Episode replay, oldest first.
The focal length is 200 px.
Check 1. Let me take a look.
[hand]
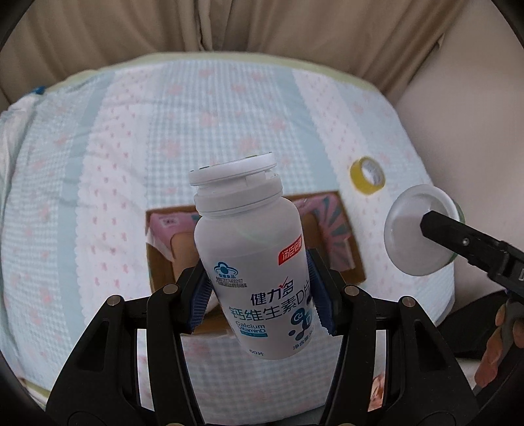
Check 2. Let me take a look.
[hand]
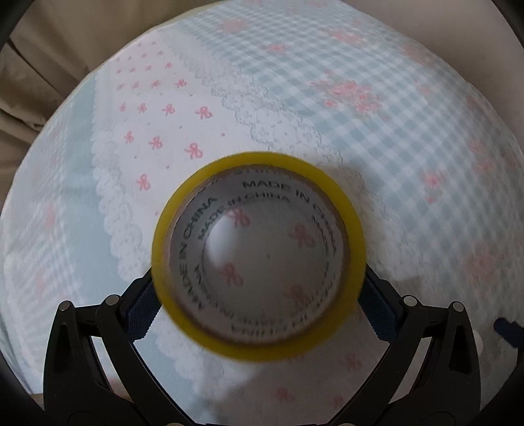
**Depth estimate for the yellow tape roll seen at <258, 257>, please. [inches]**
Close to 3.8 inches.

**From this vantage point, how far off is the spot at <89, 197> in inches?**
Somewhere near 5.1 inches.

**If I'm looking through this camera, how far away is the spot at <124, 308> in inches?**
The depth is 2.3 inches.

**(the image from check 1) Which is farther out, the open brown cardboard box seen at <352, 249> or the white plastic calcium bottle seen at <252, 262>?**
The open brown cardboard box, by depth.

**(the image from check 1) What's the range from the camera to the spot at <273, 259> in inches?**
About 2.8 inches.

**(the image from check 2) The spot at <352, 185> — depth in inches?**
Roughly 4.2 inches from the viewpoint.

